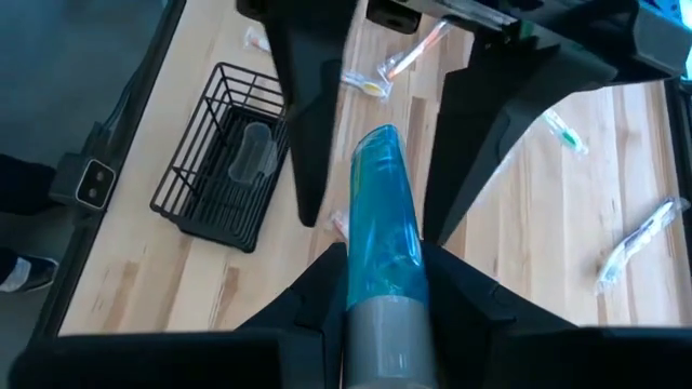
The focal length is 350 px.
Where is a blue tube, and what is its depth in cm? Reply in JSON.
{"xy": [385, 258], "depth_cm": 8.7}
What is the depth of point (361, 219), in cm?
10.1
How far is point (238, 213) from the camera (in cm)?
37.8
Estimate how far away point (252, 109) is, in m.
0.427
